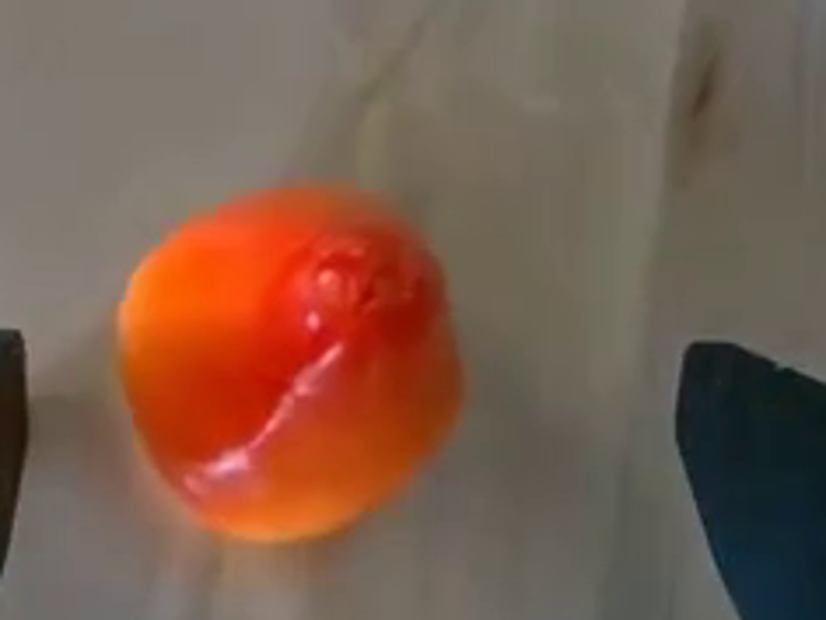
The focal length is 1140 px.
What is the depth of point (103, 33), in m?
0.12
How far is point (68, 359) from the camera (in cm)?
10.9
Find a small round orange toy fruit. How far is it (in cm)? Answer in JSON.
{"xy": [288, 338], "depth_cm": 9.7}
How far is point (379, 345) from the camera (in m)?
0.10
